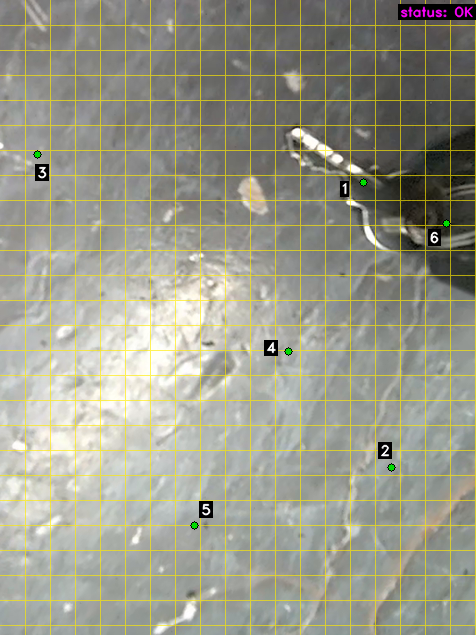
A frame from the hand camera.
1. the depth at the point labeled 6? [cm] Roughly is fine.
10 centimeters.
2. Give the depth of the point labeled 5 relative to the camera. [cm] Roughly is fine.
11 centimeters.
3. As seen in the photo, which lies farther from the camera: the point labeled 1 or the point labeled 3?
The point labeled 1.
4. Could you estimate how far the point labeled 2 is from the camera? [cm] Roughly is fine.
12 centimeters.
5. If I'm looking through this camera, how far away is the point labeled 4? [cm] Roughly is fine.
10 centimeters.
